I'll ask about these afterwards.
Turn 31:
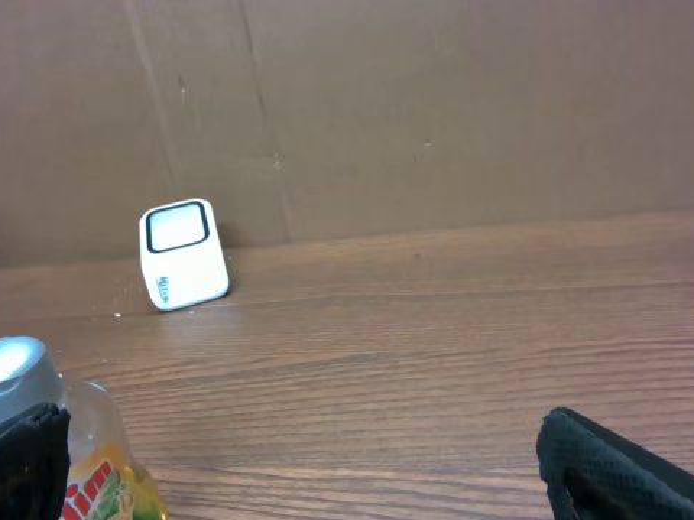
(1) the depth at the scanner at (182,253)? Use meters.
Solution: 0.526 metres
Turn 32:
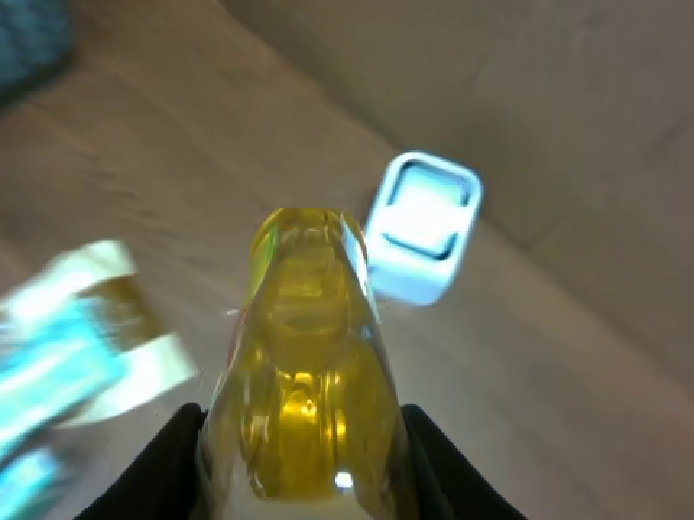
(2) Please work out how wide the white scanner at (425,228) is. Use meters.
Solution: 0.093 metres
